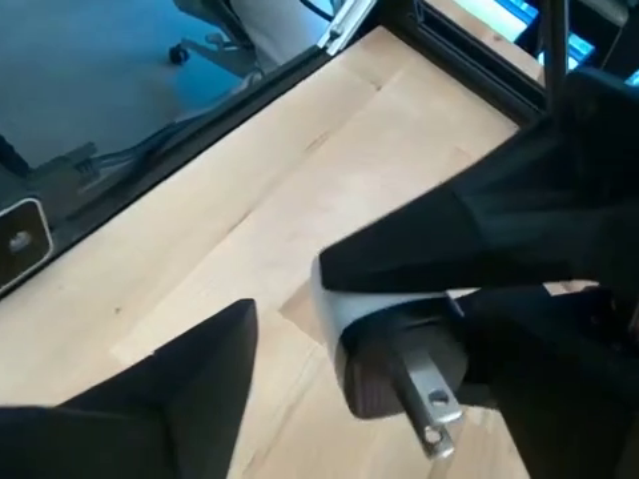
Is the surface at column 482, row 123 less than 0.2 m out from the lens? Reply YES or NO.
NO

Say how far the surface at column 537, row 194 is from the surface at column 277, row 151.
approx 233 mm

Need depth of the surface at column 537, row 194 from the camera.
Close to 100 mm.

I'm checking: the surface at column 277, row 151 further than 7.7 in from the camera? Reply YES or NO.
YES

